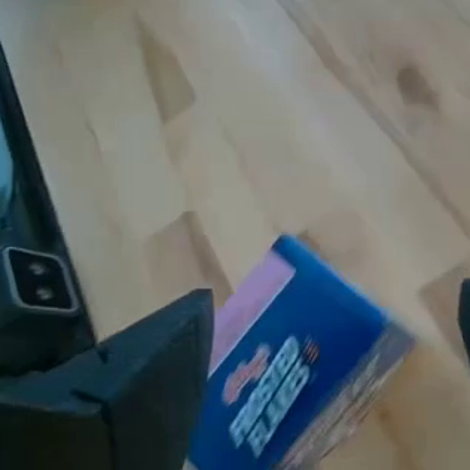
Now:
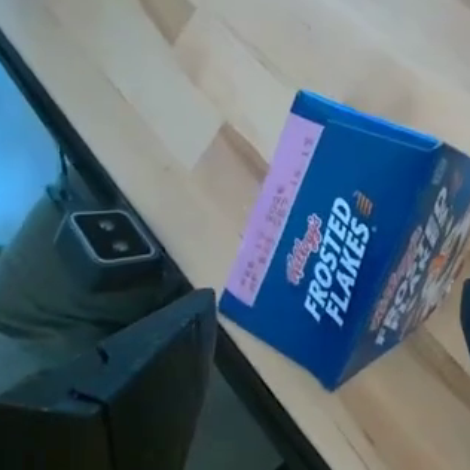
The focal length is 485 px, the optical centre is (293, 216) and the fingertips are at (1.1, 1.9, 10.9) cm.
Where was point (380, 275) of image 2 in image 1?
[307, 417]
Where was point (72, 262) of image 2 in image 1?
out of view
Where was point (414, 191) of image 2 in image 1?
[357, 353]
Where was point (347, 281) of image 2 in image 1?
[276, 415]
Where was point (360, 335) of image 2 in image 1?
[273, 467]
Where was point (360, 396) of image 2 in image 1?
out of view
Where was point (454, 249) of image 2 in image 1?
[368, 399]
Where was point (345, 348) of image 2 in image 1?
out of view
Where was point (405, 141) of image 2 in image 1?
[363, 311]
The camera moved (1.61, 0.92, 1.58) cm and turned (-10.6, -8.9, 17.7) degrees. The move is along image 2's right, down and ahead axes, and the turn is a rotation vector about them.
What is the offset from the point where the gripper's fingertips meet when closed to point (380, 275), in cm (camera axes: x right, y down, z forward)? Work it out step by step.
Match in image 1: (307, 417)
Lens distortion: small
With the camera's turn undone = (307, 417) rotated by (10.6, 8.9, -17.7) degrees = (425, 299)
Shift in x = 425 − 380 = 45 px
Pixels from centre = 425 − 293 = 132 px
Depth = (focal length × move right − pixels from centre × move ahead) / shift = (485 × 1.61 − 132 × 1.58) / 45 = (780.85 − 208.56) / 45 = 572.29 / 45 = 12.7 cm
Right of the camera = (x − centre x) × depth / focal length = (380 − 293) × 12.7 / 485 = 2.3 cm
Down from the camera = (y − centre y) × depth / focal length = (275 − 216) × 12.7 / 485 = 1.5 cm
From the fingertips = (right, down, depth) − fingertips = (2.3, 1.5, 12.7) − (1.1, 1.9, 10.9) = (1.2, -0.4, 1.8) cm
Between the fingers? no
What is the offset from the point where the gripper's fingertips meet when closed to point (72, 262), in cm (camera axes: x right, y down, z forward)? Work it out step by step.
Match in image 1: out of view, so can't triangulate
Estimated depth ≈ 28.5 cm
Right of the camera = (x − centre x) × depth / focal length = (72 − 293) × 28.5 / 485 = -13.0 cm
Down from the camera = (y − centre y) × depth / focal length = (262 − 216) × 28.5 / 485 = 2.7 cm
From the fingertips = (right, down, depth) − fingertips = (-13.0, 2.7, 28.5) − (1.1, 1.9, 10.9) = (-14.1, 0.8, 17.6) cm
Between the fingers? no
